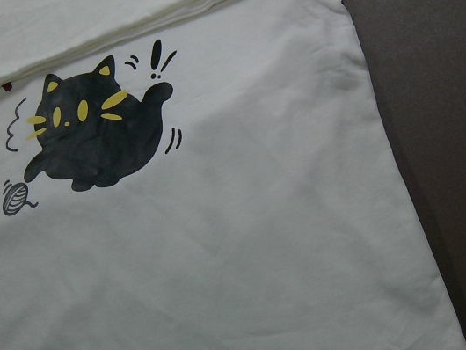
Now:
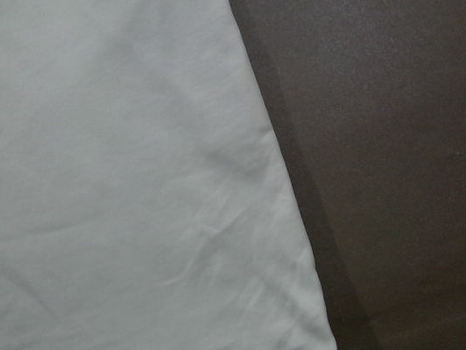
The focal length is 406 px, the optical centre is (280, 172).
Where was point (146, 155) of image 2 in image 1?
[336, 283]
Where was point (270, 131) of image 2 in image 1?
[438, 277]
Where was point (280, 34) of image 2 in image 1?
[439, 189]
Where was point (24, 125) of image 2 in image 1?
[235, 249]
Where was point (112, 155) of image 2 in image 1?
[309, 280]
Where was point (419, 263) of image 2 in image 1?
out of view
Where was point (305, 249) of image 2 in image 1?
out of view
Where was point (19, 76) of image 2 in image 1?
[226, 208]
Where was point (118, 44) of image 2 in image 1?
[303, 187]
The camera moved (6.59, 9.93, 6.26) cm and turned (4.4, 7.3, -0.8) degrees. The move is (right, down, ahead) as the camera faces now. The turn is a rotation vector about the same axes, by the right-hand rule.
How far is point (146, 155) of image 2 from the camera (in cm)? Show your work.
Same point in image 1: (336, 283)
Lens distortion: small
Without the rotation = (336, 283) rotated by (-4.4, -7.3, 0.8) degrees = (283, 317)
Disparity in y = 317 - 155 = 162 px
Pixels from centre = 317 - 172 = 145 px
Depth = (focal length * move down - pixels from centre * move ahead) / disparity = (406 * 9.93 - 145 * 6.26) / 162 = (4031.58 - 907.7) / 162 = 3123.88 / 162 = 19.3 cm
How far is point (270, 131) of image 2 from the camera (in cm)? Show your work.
Same point in image 1: (438, 277)
Lens distortion: small
Without the rotation = (438, 277) rotated by (-4.4, -7.3, 0.8) degrees = (382, 308)
Disparity in y = 308 - 131 = 177 px
Pixels from centre = 308 - 172 = 136 px
Depth = (focal length * move down - pixels from centre * move ahead) / disparity = (406 * 9.93 - 136 * 6.26) / 177 = (4031.58 - 851.36) / 177 = 3180.22 / 177 = 18.0 cm
